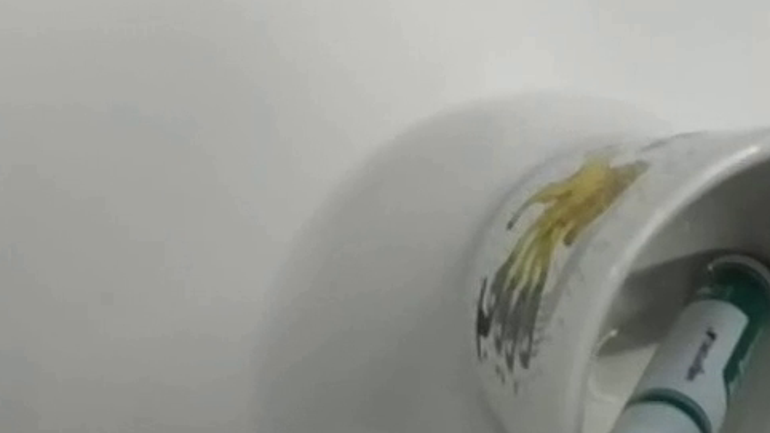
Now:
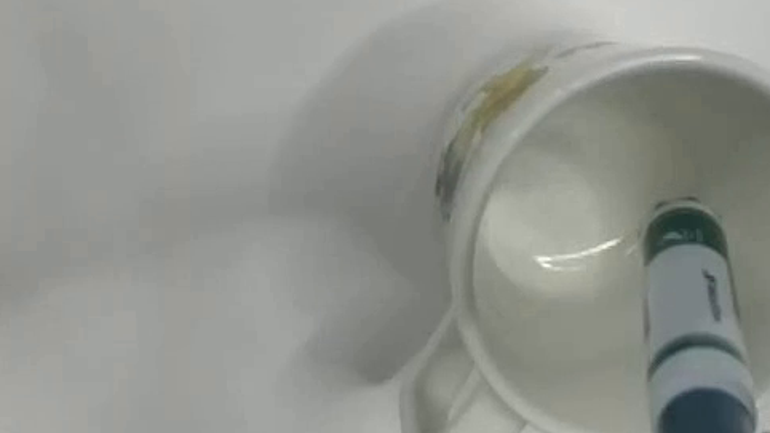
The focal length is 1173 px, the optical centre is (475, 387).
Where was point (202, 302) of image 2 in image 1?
out of view
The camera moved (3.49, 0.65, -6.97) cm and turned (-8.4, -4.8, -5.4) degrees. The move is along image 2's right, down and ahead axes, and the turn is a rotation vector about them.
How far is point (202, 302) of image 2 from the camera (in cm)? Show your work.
Match in image 1: out of view, so can't triangulate
Estimated depth ~ 33.5 cm
